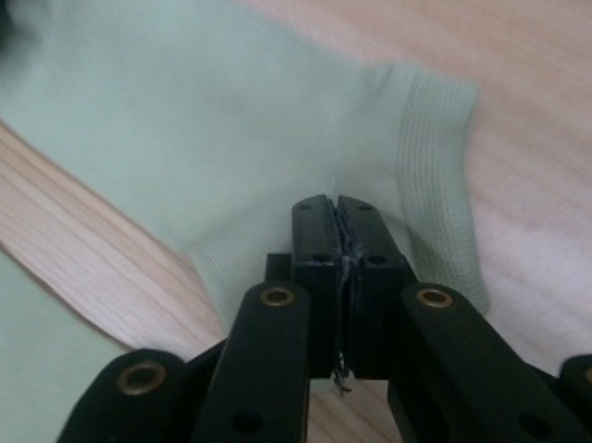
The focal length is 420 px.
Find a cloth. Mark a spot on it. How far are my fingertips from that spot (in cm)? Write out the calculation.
Where the fingertips would meet: pixel (322, 245), depth ≈ 11.2 cm
Cloth: pixel (211, 119), depth ≈ 11.0 cm
Ahead = object depth - fingertip depth = 11.0 - 11.2 = -0.2 cm
Right of the fingertips ≈ -3.0 cm
Down from the fingertips ≈ -3.4 cm
Total distance = sqrt(ahead^2 + right^2 + down^2) = sqrt((-0.2)^2 + (-3.0)^2 + (-3.4)^2) = 4.5 cm
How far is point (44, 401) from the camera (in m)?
0.11
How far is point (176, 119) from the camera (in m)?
0.12
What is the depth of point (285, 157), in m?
0.10
